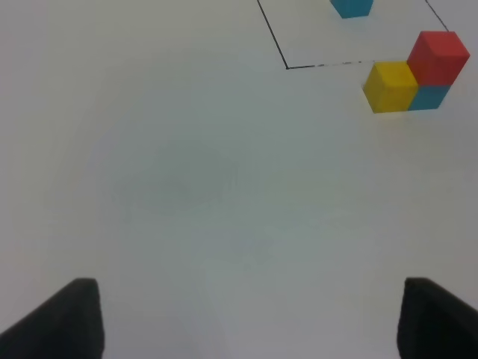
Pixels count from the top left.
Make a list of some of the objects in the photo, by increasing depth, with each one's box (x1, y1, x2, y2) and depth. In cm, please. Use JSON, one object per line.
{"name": "red cube", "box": [407, 31, 470, 86], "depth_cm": 45.1}
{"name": "yellow cube", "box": [364, 61, 419, 113], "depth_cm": 47.9}
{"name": "blue cube", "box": [409, 86, 451, 111], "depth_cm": 49.8}

